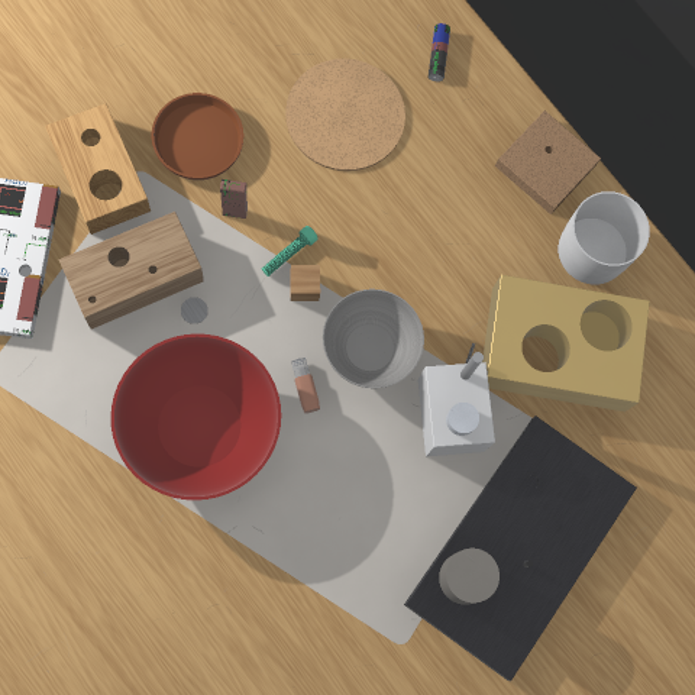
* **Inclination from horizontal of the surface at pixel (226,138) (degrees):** 0
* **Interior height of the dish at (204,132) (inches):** 0.4
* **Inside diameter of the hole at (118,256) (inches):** 0.7
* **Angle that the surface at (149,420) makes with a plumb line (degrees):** 44
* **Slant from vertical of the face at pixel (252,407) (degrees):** 41
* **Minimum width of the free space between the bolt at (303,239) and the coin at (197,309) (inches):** 2.1
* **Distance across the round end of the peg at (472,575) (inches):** 1.6
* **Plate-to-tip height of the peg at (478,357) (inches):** 2.4
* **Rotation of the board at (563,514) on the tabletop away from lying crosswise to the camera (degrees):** 54
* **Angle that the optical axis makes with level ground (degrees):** 76
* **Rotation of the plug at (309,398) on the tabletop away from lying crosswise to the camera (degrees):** 75
